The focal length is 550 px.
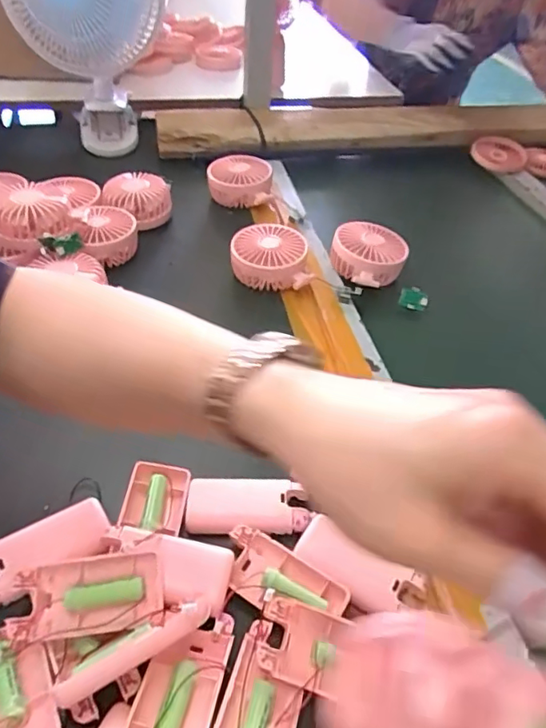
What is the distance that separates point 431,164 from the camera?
2.909 ft

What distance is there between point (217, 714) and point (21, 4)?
82.2 cm

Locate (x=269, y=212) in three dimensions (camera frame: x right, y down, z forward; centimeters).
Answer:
(-0.5, -20.9, 75.3)

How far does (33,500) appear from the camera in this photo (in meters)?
0.542

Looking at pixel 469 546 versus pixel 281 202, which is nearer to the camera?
pixel 469 546

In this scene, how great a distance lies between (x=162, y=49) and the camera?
1.028 m

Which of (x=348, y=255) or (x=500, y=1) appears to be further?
(x=500, y=1)

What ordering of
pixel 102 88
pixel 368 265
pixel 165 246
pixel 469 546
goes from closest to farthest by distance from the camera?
pixel 469 546 → pixel 368 265 → pixel 165 246 → pixel 102 88

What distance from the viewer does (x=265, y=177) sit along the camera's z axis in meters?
0.746

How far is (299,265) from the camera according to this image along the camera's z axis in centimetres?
60.7

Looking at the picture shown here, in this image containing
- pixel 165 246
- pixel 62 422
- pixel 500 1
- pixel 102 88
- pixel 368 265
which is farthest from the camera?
pixel 500 1

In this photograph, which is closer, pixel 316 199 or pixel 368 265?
pixel 368 265

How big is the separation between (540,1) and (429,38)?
0.929 feet

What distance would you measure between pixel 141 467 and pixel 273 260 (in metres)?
0.281

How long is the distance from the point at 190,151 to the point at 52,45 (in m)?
0.224

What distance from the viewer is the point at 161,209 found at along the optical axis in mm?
696

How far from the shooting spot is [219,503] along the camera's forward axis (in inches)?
17.25

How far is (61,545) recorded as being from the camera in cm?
40.2

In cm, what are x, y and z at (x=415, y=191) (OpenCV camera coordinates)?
(22.5, -27.4, 86.5)

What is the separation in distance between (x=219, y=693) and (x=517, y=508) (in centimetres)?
23.1

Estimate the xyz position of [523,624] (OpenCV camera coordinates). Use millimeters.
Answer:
(84, 87, 189)

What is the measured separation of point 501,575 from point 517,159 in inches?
33.54

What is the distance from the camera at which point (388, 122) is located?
892 millimetres
